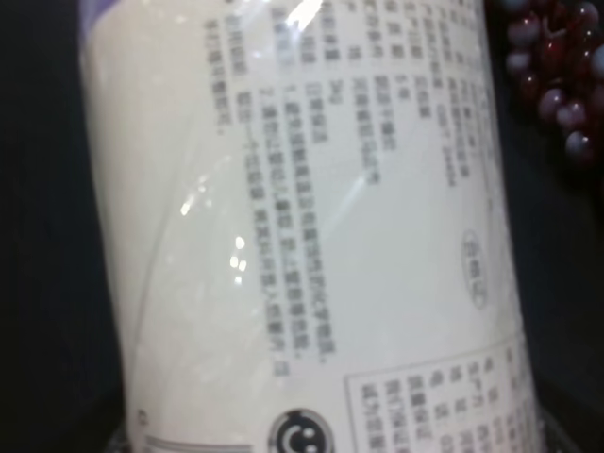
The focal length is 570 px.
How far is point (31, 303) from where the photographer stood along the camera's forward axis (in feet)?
1.01

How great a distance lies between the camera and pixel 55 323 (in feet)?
1.00

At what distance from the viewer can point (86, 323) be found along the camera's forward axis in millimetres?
306

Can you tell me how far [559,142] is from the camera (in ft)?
1.12

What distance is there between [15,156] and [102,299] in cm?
9.7

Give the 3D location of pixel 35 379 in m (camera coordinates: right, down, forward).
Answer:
(-0.138, 0.078, 0.297)

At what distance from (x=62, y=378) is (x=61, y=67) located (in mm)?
178

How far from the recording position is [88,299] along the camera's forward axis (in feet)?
1.01

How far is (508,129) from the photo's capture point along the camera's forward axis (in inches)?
13.54

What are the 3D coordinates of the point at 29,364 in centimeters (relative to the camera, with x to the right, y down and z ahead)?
(-14.1, 7.1, 29.9)

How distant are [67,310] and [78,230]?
0.04 meters

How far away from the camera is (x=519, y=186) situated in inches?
13.19

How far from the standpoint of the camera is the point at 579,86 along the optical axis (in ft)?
1.04

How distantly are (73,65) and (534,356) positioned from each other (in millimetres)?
310

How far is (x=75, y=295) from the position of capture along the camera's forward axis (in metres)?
0.31

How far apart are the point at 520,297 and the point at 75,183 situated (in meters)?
0.26

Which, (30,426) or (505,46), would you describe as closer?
(30,426)

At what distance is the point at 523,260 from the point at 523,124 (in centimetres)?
8.3

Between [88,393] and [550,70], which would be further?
[550,70]

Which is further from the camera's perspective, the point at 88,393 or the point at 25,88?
the point at 25,88

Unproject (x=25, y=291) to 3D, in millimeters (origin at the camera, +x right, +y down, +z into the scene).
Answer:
(-148, 34, 309)
